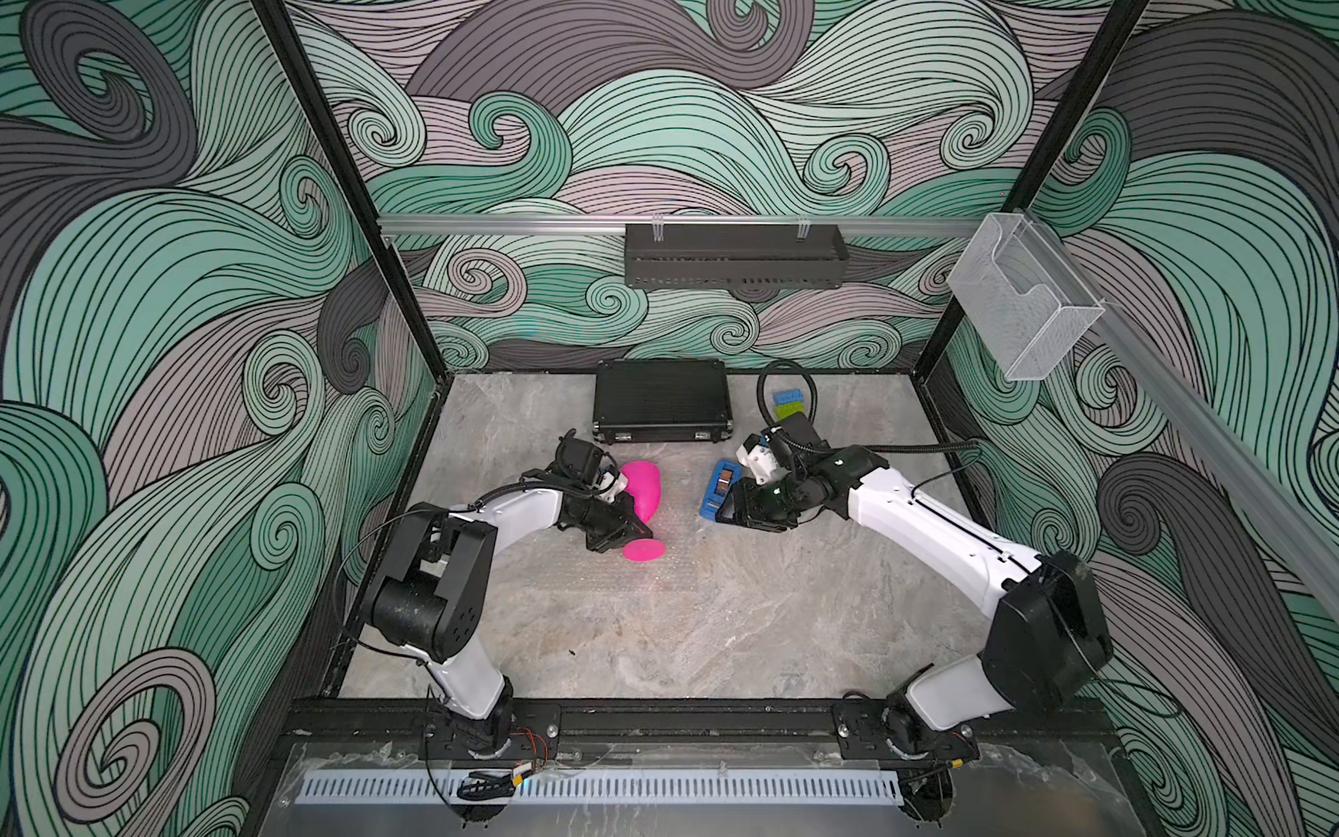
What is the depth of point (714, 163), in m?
0.902
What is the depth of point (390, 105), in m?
0.832
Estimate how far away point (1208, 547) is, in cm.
63.2
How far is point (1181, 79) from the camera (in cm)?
67.2
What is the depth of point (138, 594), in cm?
55.0
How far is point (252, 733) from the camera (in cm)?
70.2
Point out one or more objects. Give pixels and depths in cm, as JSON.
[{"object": "clear bubble wrap sheet", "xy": [566, 578], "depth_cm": 89.6}, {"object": "pink plastic wine glass", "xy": [644, 479], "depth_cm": 93.4}, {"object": "blue tape dispenser", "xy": [727, 473], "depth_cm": 99.6}, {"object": "blue green sponge block", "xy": [787, 404], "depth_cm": 115.2}, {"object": "white slotted cable duct", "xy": [542, 787], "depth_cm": 71.1}, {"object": "black hard case", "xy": [683, 388], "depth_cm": 116.9}]
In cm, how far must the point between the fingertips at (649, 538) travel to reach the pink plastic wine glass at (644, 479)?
10.7
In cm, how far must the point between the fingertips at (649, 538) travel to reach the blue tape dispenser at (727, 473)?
21.0
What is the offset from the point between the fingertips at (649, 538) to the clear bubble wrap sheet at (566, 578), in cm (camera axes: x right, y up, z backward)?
-14.7, -7.3, -0.5
